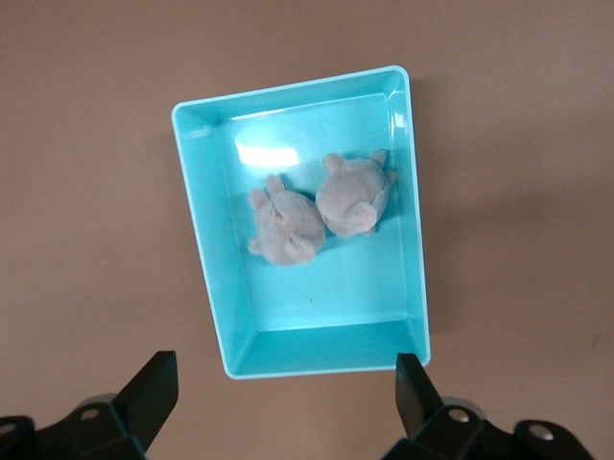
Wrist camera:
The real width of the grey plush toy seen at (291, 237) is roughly 81 millimetres.
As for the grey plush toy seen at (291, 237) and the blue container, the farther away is the blue container.
